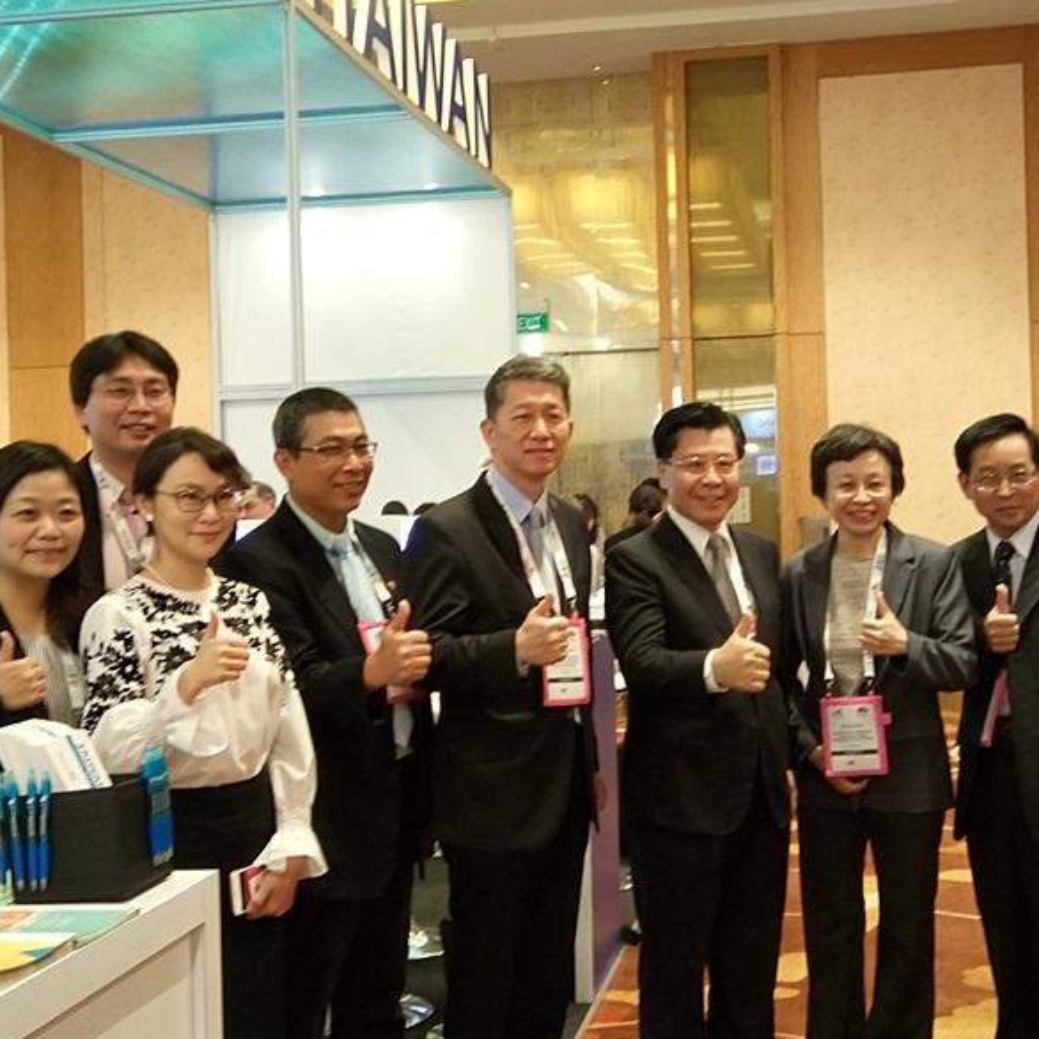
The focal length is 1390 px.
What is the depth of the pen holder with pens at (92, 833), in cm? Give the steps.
Opposite edges: (14, 889), (149, 889)
Real size parallel to the image plane ≈ 15.1 cm
Apparent size = 149 - 14 = 135 px
Depth = focal length · real size / apparent size = 1390 · 15.1 / 135 = 155.5 cm
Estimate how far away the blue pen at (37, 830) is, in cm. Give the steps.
Opposite edges: (38, 781), (37, 893)
Real size parallel to the image plane ≈ 12.4 cm
Apparent size = √((38 - 37)² + (893 - 781)²) = 112 px
Depth = focal length · real size / apparent size = 1390 · 12.4 / 112 = 153.9 cm
